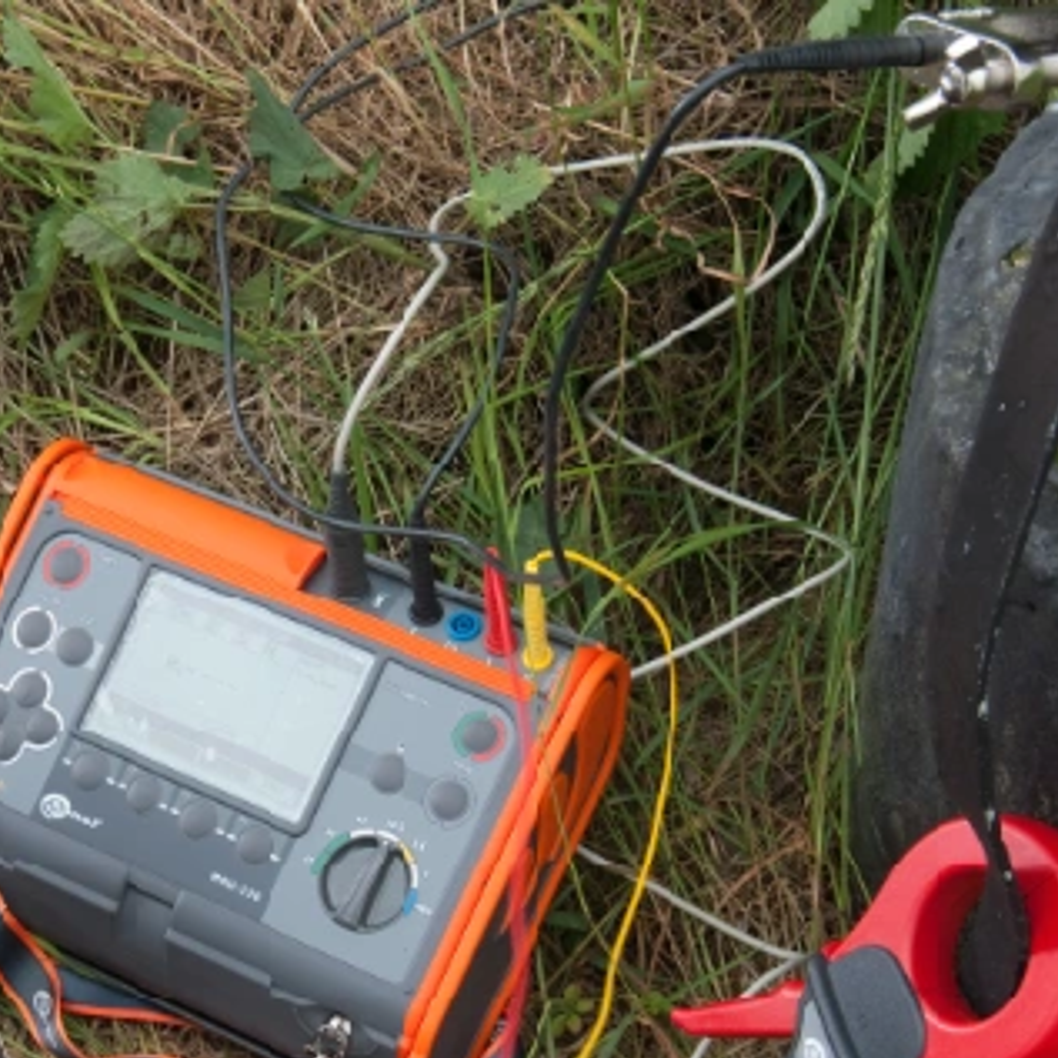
I want to know how far the yellow test lead located at (635, 886) is from the camera. No need to be exact. Don't use digits.
Answer:
one hundred sixty-three centimetres
Judge whether the orange and gray test instrument lies more than 70 centimetres away from the camera.
Answer:
yep
Could you estimate how far point (425, 21) is from the camera? No need to be exact. Don't use digits.
Answer:
one hundred seventy-three centimetres
I want to know how far the orange rubber casing is from the camera. No need to be exact. Don't use digits.
Answer:
one hundred fifty-nine centimetres
Let me know the depth of the white cable located at (685, 478). No need to be exact. Don't use digits.
Answer:
one hundred sixty-four centimetres
Point (362, 866) — depth? No need to be exact. Don't use digits.
Answer:
one hundred fifty-four centimetres
What depth would a depth sensor at the camera report for point (599, 602)? No need to be exact. Don't use digits.
Answer:
one hundred sixty-three centimetres
